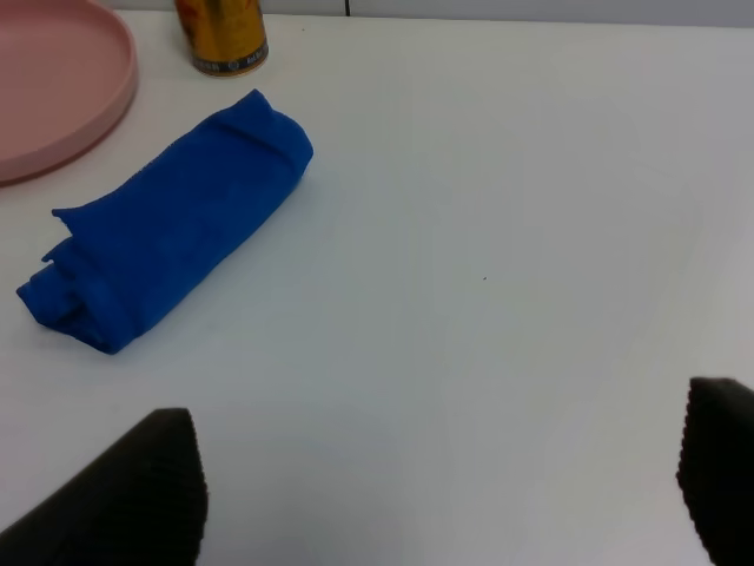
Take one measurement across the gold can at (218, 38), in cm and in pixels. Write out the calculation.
Real size ≈ 6.2 cm
Opposite edges: (187, 38), (265, 38)
Apparent size = 265 - 187 = 78 px
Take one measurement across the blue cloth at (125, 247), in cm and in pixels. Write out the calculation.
Real size ≈ 19.0 cm
Opposite edges: (43, 325), (271, 110)
Apparent size = sqrt((271 - 43)^2 + (325 - 110)^2) = 313 px
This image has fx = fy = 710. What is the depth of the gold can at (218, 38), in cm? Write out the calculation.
Distance = focal length * real size / apparent size = 710 * 6.2 / 78 = 56.4 cm
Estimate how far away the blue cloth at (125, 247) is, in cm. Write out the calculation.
Distance = focal length * real size / apparent size = 710 * 19.0 / 313 = 43.1 cm
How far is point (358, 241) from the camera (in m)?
0.476
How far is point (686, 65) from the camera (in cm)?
57.8
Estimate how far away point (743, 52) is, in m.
0.587
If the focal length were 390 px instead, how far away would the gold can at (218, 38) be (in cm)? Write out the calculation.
Distance = focal length * real size / apparent size = 390 * 6.2 / 78 = 31.0 cm
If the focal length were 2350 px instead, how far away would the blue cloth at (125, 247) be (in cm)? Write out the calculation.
Distance = focal length * real size / apparent size = 2350 * 19.0 / 313 = 142.7 cm
